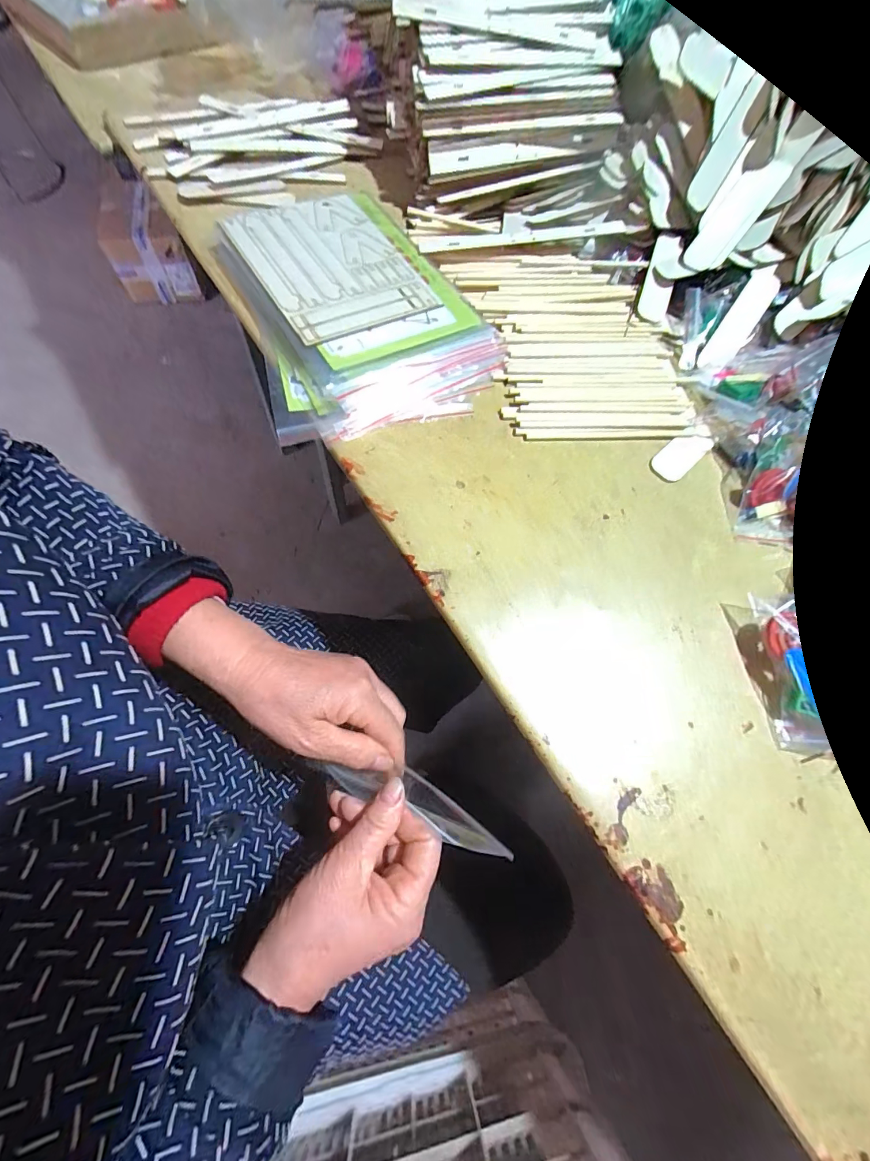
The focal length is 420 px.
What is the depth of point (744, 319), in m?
0.389
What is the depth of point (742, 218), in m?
0.391
